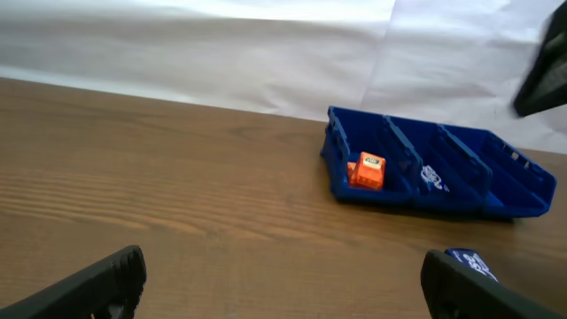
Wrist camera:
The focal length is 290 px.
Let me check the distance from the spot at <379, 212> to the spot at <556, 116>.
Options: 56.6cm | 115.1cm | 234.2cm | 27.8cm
56.6cm
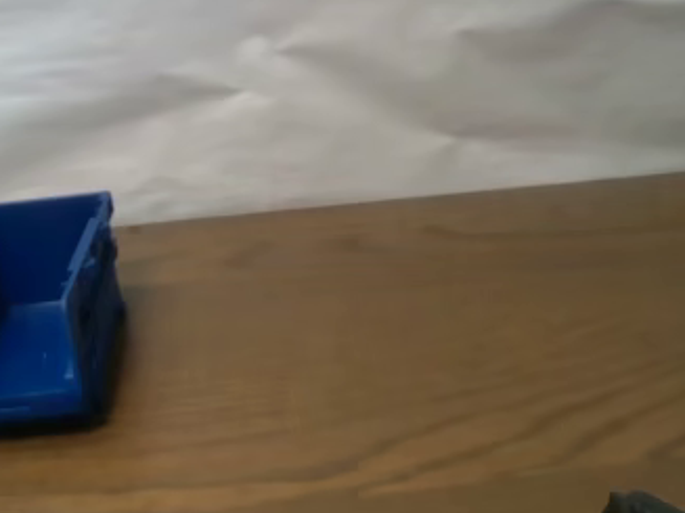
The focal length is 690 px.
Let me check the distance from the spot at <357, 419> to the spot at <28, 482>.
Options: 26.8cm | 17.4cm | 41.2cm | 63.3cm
17.4cm
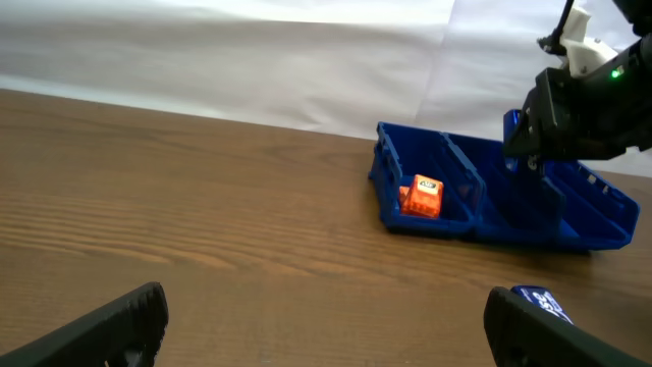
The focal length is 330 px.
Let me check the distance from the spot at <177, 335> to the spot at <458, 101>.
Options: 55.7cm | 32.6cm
55.7cm
